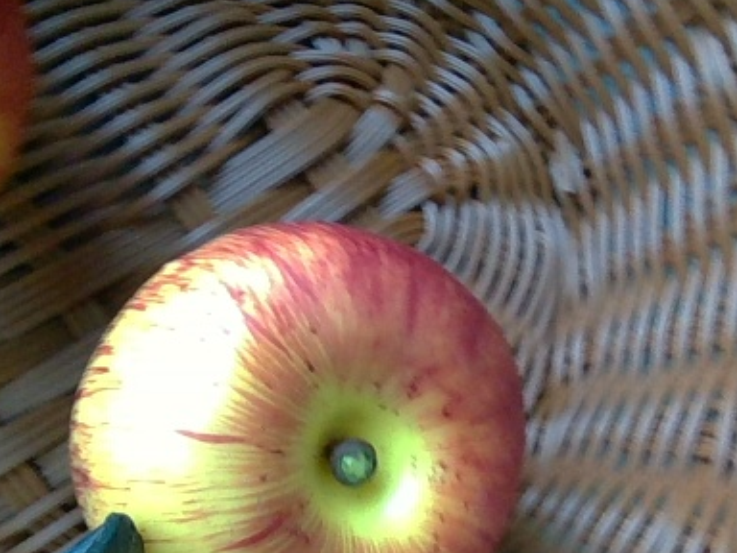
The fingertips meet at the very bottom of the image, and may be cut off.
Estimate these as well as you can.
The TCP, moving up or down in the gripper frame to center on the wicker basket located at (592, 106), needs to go 0.035 m up.
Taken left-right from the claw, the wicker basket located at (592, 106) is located 0.044 m to the right.
